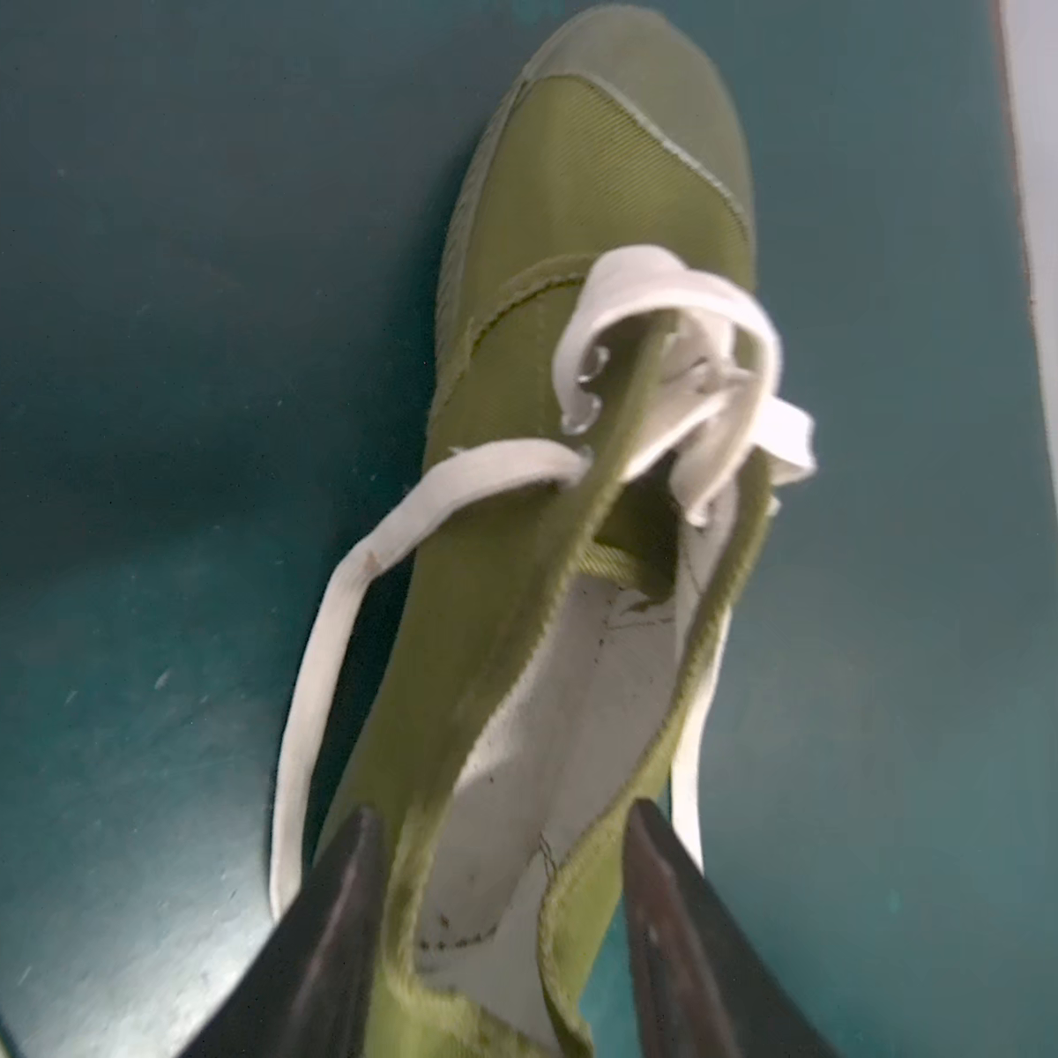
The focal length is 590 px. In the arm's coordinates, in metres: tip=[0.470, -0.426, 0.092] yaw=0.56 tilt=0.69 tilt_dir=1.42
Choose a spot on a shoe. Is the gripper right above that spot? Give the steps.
Shoe: at (617, 438)
Going straight down, the gripper lands at: (369, 718)
Error right in the picture ~ 0.015 m
Error up in the picture ~ 0.061 m
Picture right, in the arm's axes = (cos(yaw), sin(yaw)) = (cos(0.56), sin(0.56)) = (0.847, 0.531)
Picture up, in the arm's axes = (-sin(yaw), cos(yaw)) = (-0.531, 0.847)
Move = error right * picture right + error up * picture up = 0.015 * (0.847, 0.531) + 0.061 * (-0.531, 0.847) = (-0.020, 0.060) m
Goal = tip + move = (0.470, -0.426) + (-0.020, 0.060) = (0.450, -0.366) m
Distance to move = sqrt((-0.020)**2 + 0.060**2) = 0.063 m
Lined up (within 0.02 m)? 0.063 >= 0.02, so no
